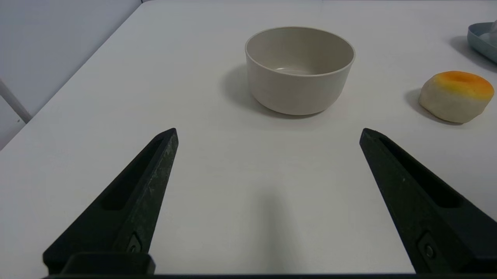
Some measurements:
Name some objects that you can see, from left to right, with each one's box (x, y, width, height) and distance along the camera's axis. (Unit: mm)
- beige bowl: [245, 27, 110, 88], 321 mm
- bread bun: [419, 71, 75, 52], 242 mm

